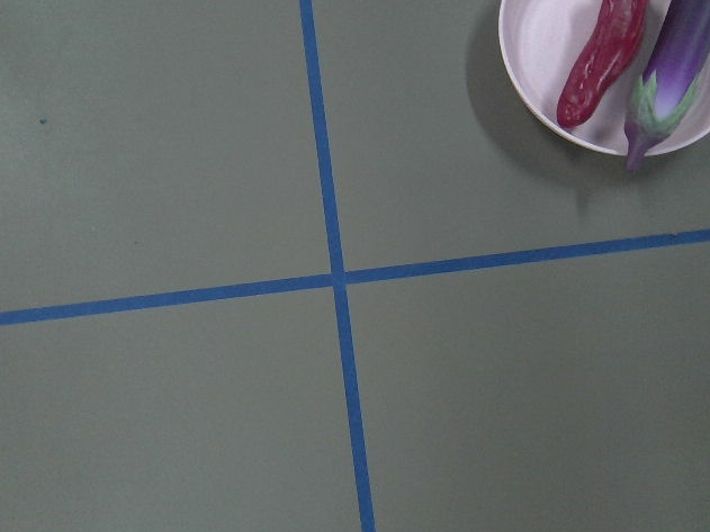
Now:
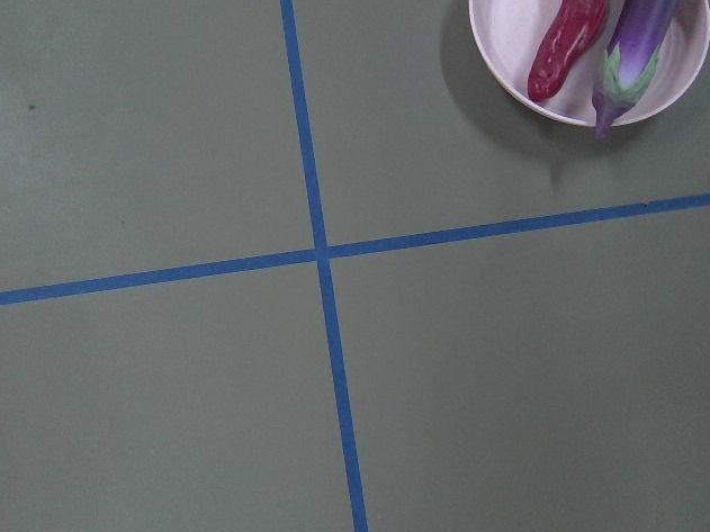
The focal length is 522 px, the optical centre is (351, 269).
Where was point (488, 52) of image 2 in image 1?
[517, 74]
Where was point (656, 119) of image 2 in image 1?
[689, 149]
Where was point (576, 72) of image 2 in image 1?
[608, 98]
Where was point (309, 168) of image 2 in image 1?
[328, 190]
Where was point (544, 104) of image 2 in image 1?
[573, 130]
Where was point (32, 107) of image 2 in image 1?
[43, 121]
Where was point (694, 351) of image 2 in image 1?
out of view
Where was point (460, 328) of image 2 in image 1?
[478, 361]
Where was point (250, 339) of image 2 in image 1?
[263, 366]
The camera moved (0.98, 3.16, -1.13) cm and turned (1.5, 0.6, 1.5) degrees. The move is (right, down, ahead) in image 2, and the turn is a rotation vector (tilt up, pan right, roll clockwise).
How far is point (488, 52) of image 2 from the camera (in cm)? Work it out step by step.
Match in image 1: (517, 74)
Lens distortion: small
With the camera's turn undone = (517, 74) rotated by (-1.5, -0.6, -1.5) degrees = (505, 86)
Disparity in y = 86 − 52 = 34 px
Pixels from centre = 86 − 269 = -183 px
Depth = (focal length × move down − pixels from centre × move ahead) ÷ disparity = (522 × 3.16 − (-183) × (-1.13)) ÷ 34 = (1649.52 − 206.79) ÷ 34 = 1442.73 ÷ 34 = 42.4 cm
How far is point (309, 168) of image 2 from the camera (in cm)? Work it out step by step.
Match in image 1: (328, 190)
Lens distortion: small
With the camera's turn undone = (328, 190) rotated by (-1.5, -0.6, -1.5) degrees = (321, 205)
Disparity in y = 205 − 168 = 37 px
Pixels from centre = 205 − 269 = -64 px
Depth = (focal length × move down − pixels from centre × move ahead) ÷ disparity = (522 × 3.16 − (-64) × (-1.13)) ÷ 37 = (1649.52 − 72.32) ÷ 37 = 1577.2 ÷ 37 = 42.6 cm
